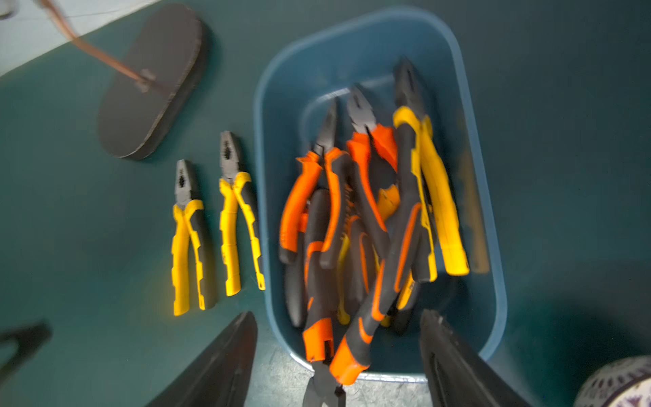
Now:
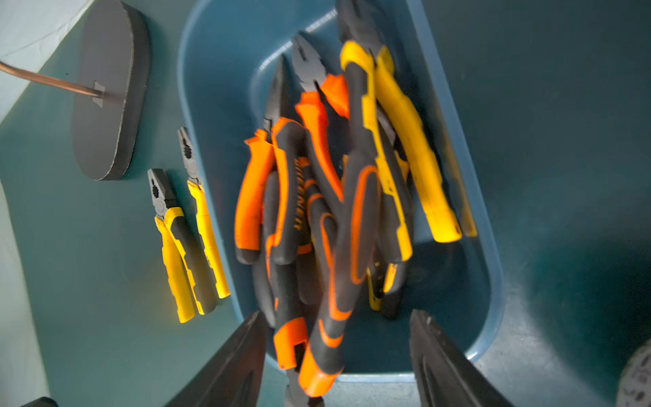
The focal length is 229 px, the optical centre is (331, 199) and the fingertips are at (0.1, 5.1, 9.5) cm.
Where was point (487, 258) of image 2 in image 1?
[496, 288]
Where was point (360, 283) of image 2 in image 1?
[399, 291]
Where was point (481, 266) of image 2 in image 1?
[486, 295]
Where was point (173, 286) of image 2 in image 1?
[175, 276]
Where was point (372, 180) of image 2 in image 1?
[418, 213]
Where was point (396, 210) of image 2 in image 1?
[429, 240]
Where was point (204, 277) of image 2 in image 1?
[211, 273]
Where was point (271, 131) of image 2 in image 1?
[324, 156]
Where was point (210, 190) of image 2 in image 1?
[266, 193]
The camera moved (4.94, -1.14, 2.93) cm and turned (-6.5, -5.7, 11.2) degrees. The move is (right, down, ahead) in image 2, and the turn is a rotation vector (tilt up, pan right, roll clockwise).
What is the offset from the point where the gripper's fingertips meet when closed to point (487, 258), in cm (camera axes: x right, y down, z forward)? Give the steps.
Match in image 1: (496, 288)
Lens distortion: small
Without the rotation = (496, 288) rotated by (6.5, 5.7, -11.2) degrees = (540, 228)
Parallax in x = 540 - 487 = 53 px
Pixels from centre = 540 - 331 = 209 px
Depth = (focal length * move right - pixels from centre * move ahead) / parallax = (229 * 4.94 - 209 * 2.93) / 53 = (1131.26 - 612.37) / 53 = 518.89 / 53 = 9.8 cm
Right of the camera = (x - centre x) * depth / focal length = (487 - 331) * 9.8 / 229 = 6.7 cm
Down from the camera = (y - centre y) * depth / focal length = (258 - 199) * 9.8 / 229 = 2.5 cm
From the fingertips = (right, down, depth) - fingertips = (6.7, 2.5, 9.8) - (0.1, 5.1, 9.5) = (6.6, -2.6, 0.3) cm
Between the fingers? no
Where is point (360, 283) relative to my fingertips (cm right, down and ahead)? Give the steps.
Match in image 1: (399, 291)
Lens distortion: small
Without the rotation = (399, 291) rotated by (6.5, 5.7, -11.2) degrees = (436, 248)
Parallax in x = 436 - 360 = 76 px
Pixels from centre = 436 - 331 = 105 px
Depth = (focal length * move right - pixels from centre * move ahead) / parallax = (229 * 4.94 - 105 * 2.93) / 76 = (1131.26 - 307.65) / 76 = 823.61 / 76 = 10.8 cm
Right of the camera ~ 1.4 cm
Down from the camera ~ 3.7 cm
From the fingertips = (right, down, depth) - fingertips = (1.4, 3.7, 10.8) - (0.1, 5.1, 9.5) = (1.3, -1.4, 1.3) cm
Between the fingers? no
